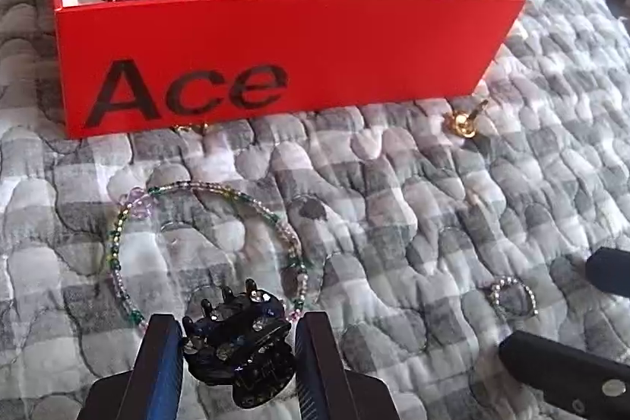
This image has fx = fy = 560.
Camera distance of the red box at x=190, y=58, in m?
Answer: 0.18 m from the camera.
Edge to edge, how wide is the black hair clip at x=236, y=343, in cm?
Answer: About 2 cm.
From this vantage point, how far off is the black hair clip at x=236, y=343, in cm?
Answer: Roughly 11 cm from the viewpoint.
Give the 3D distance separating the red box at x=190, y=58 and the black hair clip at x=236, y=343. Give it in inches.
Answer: Just about 4 in.
